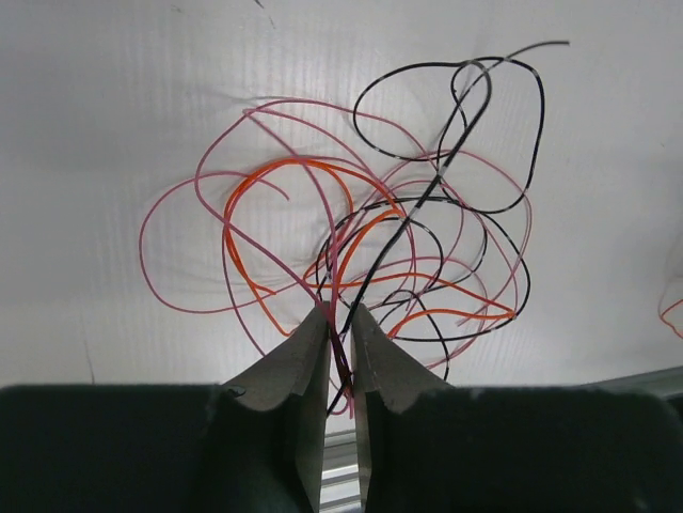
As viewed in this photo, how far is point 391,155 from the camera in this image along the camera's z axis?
227 mm

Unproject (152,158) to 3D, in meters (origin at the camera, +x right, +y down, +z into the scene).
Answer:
(-0.087, -0.048, 0.190)

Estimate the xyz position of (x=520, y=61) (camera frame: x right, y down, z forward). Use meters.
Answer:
(0.097, -0.111, 0.228)

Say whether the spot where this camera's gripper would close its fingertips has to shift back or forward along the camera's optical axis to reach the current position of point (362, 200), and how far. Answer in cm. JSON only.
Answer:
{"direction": "forward", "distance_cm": 8.4}

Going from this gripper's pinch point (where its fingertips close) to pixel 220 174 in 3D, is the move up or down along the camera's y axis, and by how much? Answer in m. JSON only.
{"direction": "up", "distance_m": 0.060}

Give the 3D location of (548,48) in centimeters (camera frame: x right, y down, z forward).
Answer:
(11.4, -11.9, 23.0)

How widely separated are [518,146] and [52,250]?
0.842 ft

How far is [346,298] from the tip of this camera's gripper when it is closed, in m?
0.110

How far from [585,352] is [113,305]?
376mm

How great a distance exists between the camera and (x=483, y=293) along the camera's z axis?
297 mm

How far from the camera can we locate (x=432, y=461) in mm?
37

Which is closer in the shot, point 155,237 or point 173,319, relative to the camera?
point 155,237

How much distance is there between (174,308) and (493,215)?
0.653ft

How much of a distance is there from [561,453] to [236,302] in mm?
219

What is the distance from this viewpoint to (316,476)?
0.102 metres

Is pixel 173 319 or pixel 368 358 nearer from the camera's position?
pixel 368 358

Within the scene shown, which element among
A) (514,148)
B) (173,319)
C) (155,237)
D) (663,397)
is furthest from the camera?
(663,397)

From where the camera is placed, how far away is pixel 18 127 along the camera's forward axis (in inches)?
6.65

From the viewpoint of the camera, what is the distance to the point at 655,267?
0.352 meters

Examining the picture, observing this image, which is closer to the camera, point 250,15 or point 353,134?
point 250,15

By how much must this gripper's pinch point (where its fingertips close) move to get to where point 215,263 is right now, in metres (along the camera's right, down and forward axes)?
(-0.066, -0.017, 0.072)

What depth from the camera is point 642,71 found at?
25.8 cm

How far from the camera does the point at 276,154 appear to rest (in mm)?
207

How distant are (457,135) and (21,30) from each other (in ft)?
0.662

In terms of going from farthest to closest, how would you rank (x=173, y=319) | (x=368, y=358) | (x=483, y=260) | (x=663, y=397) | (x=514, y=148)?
(x=663, y=397) > (x=483, y=260) > (x=514, y=148) > (x=173, y=319) > (x=368, y=358)

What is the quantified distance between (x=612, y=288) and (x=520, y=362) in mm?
98

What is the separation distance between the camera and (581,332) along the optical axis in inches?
14.08
